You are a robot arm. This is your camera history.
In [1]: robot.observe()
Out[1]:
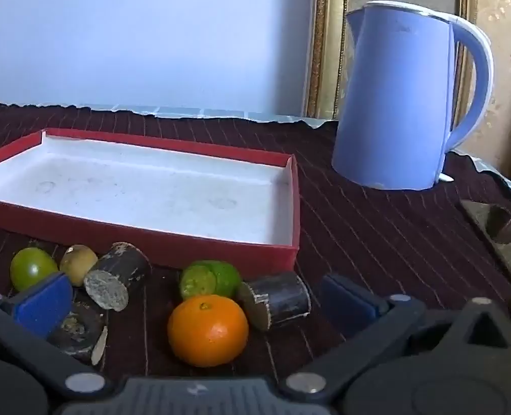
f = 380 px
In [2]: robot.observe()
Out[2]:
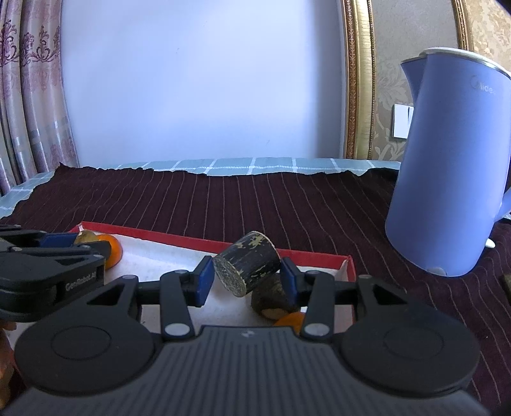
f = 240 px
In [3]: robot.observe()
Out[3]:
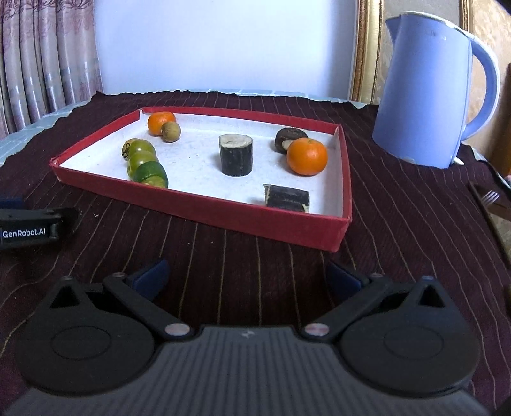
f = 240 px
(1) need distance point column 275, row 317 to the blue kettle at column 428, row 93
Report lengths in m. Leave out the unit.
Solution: 0.329
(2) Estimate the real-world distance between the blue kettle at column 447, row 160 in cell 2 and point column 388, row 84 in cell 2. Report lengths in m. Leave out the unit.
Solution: 0.445
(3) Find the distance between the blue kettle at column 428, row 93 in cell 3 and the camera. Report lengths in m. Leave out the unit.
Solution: 0.226
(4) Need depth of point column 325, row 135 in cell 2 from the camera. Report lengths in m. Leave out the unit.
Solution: 0.689
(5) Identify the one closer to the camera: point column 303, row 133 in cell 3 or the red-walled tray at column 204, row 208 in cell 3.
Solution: red-walled tray at column 204, row 208 in cell 3
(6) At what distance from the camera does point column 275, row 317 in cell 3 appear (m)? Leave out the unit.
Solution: 0.123
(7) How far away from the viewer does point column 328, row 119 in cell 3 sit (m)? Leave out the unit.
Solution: 0.403
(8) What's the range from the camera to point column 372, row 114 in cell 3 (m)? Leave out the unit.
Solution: 0.448
